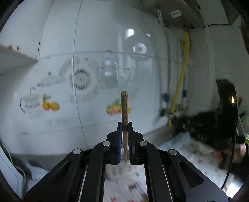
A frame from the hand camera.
Query: What's the distance from my viewpoint to the pale wooden chopstick near x=124, y=107 in centimetres? Reply in plain English.
Result: Depth: 10.9 centimetres.
Query: How far is the white tiled wall near x=108, y=38 from where the picture was taken in centimetres? Reply in plain English.
Result: Approximately 27.5 centimetres.
Query: Which is the closer of the two, the point at x=118, y=143 or the point at x=58, y=107? Reply in plain English.
Result: Closer: the point at x=118, y=143
Query: How far away from the viewer does the point at x=140, y=45 sit in centimetres? Reply in plain English.
Result: Maybe 33.4 centimetres.
Query: In this picture, how far from the camera is the point at x=196, y=128 in centimetres? Reply in plain English.
Result: The depth is 13.2 centimetres.
Query: Please tell me the depth of the point at x=126, y=57 as seen from the camera. Give it in centimetres. Reply in plain English.
Result: The point at x=126, y=57 sits about 31.9 centimetres away.
